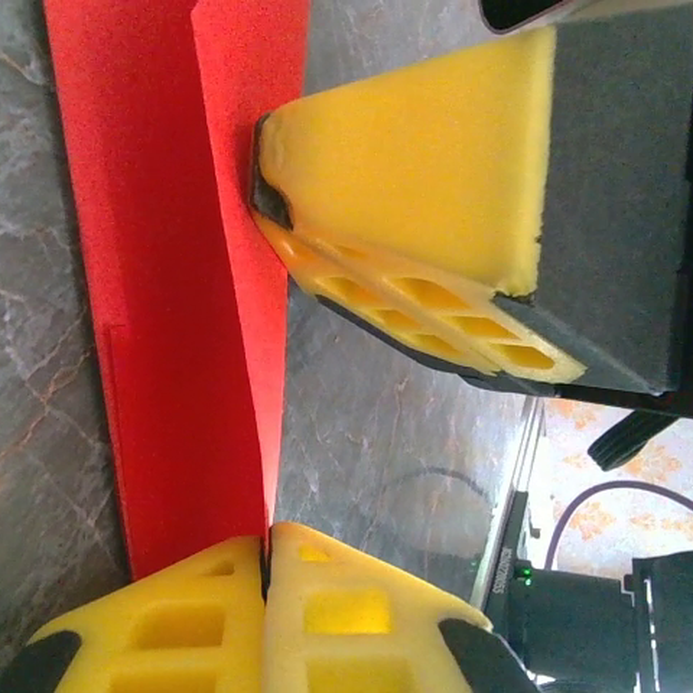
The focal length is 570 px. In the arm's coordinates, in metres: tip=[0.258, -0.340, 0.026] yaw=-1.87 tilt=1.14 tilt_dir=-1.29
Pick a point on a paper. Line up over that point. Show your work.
Paper: pixel (182, 289)
Going straight down, the gripper lands at: (192, 545)
Error right in the picture: about -0.015 m
Error up in the picture: about 0.044 m
Picture right, in the arm's axes = (cos(yaw), sin(yaw)) = (cos(-1.87), sin(-1.87)) = (-0.295, -0.956)
Picture up, in the arm's axes = (-sin(yaw), cos(yaw)) = (0.956, -0.295)
Move = error right * picture right + error up * picture up = -0.015 * (-0.295, -0.956) + 0.044 * (0.956, -0.295) = (0.046, 0.001) m
Target = tip + move = (0.258, -0.340) + (0.046, 0.001) = (0.304, -0.339) m
Distance to move = sqrt(0.046^2 + 0.001^2) = 0.046 m
Lined up to begin with (within 0.02 m)? 0.046 >= 0.02, so no
